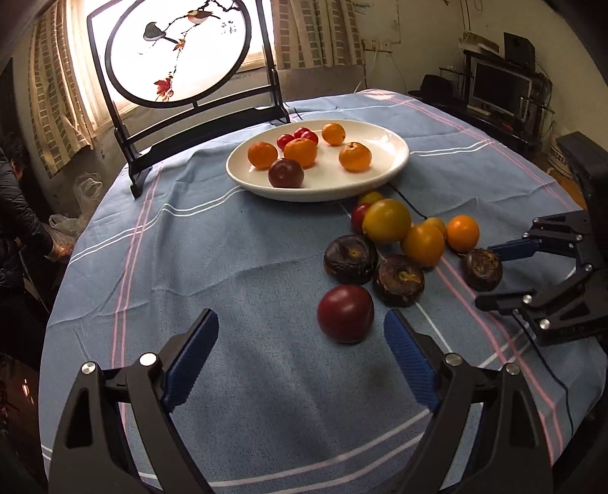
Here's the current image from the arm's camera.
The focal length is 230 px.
**what depth is the spot at (479, 336) at
[A] 53 cm
[B] 13 cm
[C] 106 cm
[D] 26 cm**
B

**distance from camera to the spot at (260, 360)?
[A] 27 cm
[B] 8 cm
[C] 4 cm
[D] 15 cm**
D

**Tell me the distance between the camera and the spot at (235, 236).
[A] 49 cm
[B] 24 cm
[C] 34 cm**
B

**Which one is farther, camera-wise: the spot at (260, 285) or the spot at (425, 414)?
[A] the spot at (425, 414)
[B] the spot at (260, 285)**
B

**What's the distance to the spot at (399, 187) from the camera position?
[A] 44 cm
[B] 26 cm**
B

**how far away is the spot at (472, 192) from the camera in this shot
[A] 25 cm
[B] 51 cm
[C] 12 cm**
A

